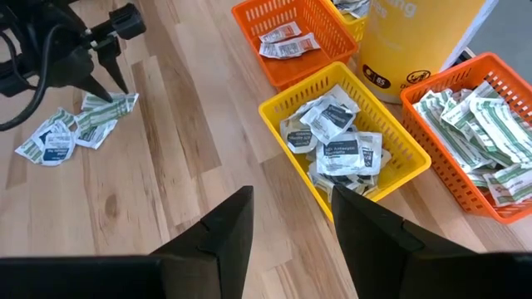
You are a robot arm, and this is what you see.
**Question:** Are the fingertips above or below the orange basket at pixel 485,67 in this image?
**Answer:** below

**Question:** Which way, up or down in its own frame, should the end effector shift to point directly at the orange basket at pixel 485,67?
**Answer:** up

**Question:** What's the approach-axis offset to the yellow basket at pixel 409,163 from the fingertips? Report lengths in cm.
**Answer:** 16.0

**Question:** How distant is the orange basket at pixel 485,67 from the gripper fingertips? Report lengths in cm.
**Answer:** 30.9

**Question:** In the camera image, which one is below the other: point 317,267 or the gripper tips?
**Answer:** point 317,267

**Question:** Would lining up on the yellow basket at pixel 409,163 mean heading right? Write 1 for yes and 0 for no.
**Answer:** 1

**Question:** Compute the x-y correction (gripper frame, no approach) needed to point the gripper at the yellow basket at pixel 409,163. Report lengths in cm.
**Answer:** right 13.4, then down 5.6

